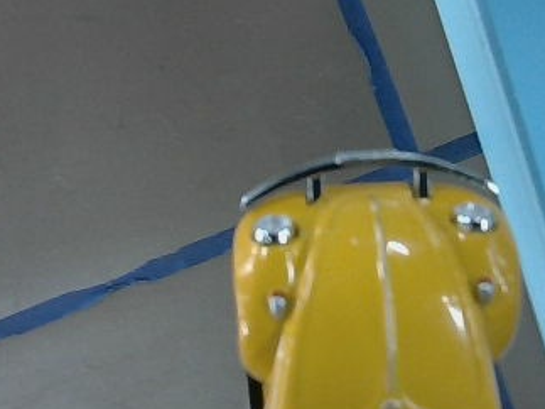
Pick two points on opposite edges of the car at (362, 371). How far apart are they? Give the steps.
True size ≈ 4.1 cm
Edges: (247, 371), (493, 371)
Apparent size = 493 - 247 = 246 px
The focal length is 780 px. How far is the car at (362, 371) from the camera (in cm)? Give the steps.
Distance from the camera = focal length * true size / apparent size = 780 * 4.1 / 246 = 13.0 cm
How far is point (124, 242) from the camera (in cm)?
35.2
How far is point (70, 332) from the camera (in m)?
0.358
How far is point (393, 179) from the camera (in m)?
0.349
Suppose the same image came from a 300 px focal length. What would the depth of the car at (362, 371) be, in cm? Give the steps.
Distance from the camera = focal length * true size / apparent size = 300 * 4.1 / 246 = 5.0 cm
